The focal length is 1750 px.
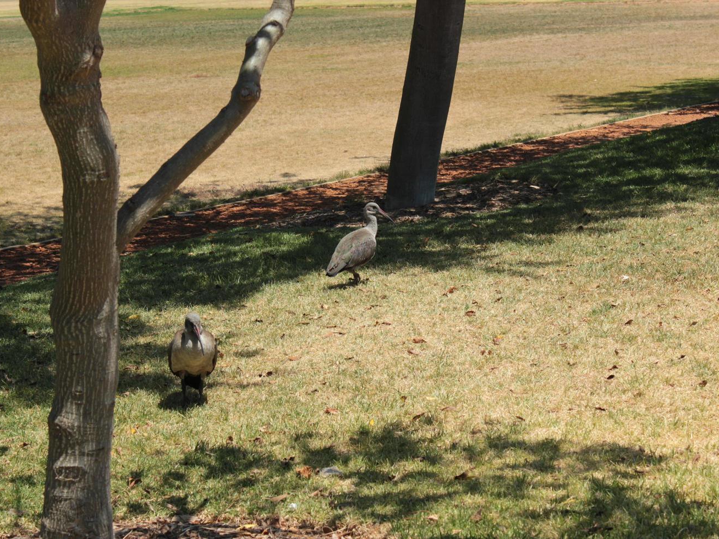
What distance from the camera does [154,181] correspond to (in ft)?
29.7

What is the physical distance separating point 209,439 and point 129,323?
18.3ft

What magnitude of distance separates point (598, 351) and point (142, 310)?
6.16 m

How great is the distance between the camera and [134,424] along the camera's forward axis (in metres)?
14.0

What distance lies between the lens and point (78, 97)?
7.66m

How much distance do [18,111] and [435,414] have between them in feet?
160

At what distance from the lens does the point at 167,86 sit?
70635mm

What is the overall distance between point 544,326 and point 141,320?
15.2 feet

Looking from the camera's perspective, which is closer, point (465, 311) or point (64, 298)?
point (64, 298)

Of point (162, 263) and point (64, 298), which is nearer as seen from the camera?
point (64, 298)

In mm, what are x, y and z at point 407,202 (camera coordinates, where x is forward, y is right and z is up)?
(28260, 773, 1089)

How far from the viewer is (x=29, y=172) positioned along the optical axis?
4185 centimetres

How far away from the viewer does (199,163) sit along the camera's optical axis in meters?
9.53

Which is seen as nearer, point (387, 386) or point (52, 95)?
point (52, 95)

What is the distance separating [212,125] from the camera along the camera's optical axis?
9.46 metres

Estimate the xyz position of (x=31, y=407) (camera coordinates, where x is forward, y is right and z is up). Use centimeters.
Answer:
(1496, -280, -118)

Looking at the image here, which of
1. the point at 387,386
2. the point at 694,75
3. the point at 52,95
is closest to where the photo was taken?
the point at 52,95

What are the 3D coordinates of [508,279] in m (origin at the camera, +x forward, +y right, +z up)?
(19.50, 1.66, -0.11)

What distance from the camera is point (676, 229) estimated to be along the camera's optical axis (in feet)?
71.1

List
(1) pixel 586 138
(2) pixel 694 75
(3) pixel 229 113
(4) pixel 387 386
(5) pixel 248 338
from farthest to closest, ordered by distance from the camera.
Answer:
(2) pixel 694 75
(1) pixel 586 138
(5) pixel 248 338
(4) pixel 387 386
(3) pixel 229 113

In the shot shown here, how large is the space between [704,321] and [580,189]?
1135cm

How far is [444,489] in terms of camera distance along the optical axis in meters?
11.1

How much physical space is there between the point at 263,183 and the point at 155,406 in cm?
2351
